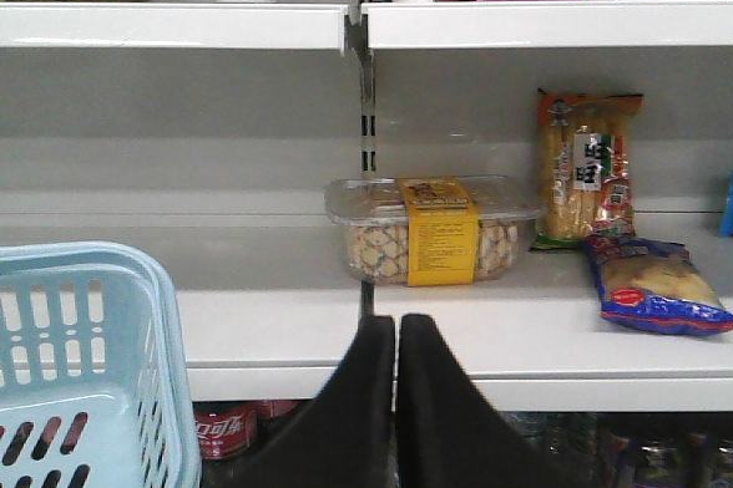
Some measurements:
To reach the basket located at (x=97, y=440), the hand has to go left.
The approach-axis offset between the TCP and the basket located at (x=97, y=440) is 22.6 centimetres.
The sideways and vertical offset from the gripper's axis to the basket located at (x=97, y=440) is 19.6 centimetres to the left and 22.0 centimetres down.
